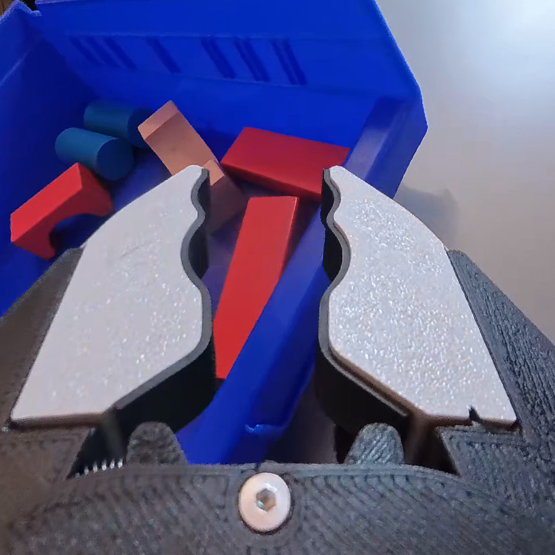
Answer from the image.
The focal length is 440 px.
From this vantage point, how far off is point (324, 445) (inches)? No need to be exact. 7 inches
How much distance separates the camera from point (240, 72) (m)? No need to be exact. 0.21 meters
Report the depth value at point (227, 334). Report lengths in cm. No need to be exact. 19 centimeters
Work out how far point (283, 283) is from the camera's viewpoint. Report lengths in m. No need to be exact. 0.15 meters
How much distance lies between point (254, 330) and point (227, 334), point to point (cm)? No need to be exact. 4 centimeters
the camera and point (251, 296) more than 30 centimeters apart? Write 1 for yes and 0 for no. 0
